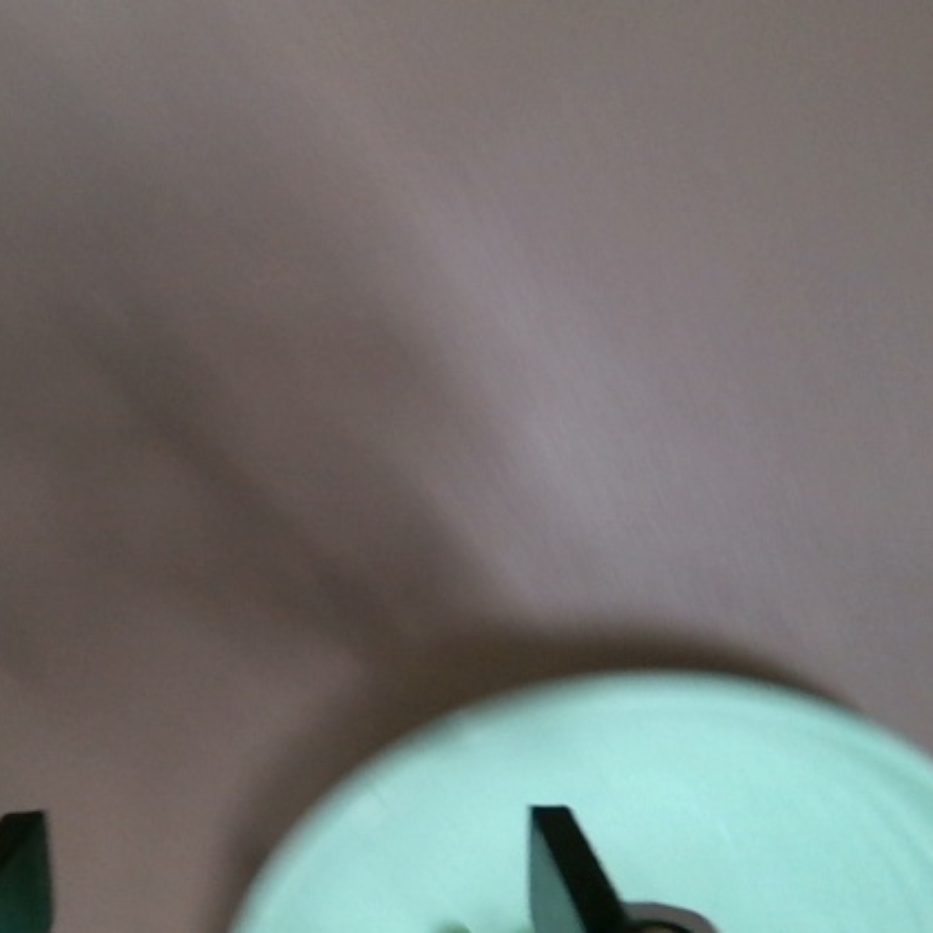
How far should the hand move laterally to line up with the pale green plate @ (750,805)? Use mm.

About 108 millimeters right.

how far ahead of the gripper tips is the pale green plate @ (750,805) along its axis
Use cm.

About 3.6 centimeters along the axis.

